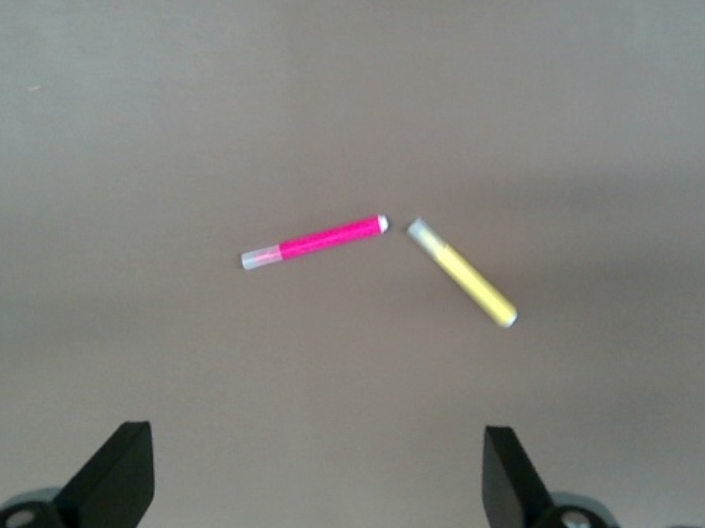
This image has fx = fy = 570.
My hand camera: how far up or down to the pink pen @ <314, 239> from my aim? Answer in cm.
1.5 up
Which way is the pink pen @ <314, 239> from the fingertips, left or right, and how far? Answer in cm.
2.7 left
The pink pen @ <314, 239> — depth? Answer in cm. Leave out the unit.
50.4
